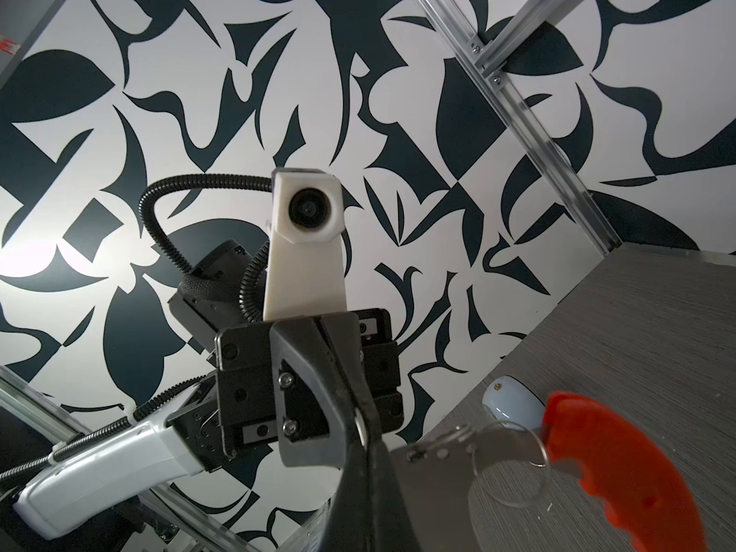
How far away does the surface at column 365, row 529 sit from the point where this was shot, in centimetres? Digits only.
6.2
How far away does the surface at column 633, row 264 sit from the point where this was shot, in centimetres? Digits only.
52.0
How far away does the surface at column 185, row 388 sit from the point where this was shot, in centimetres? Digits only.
28.7
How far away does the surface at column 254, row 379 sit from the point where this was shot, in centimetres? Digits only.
15.6
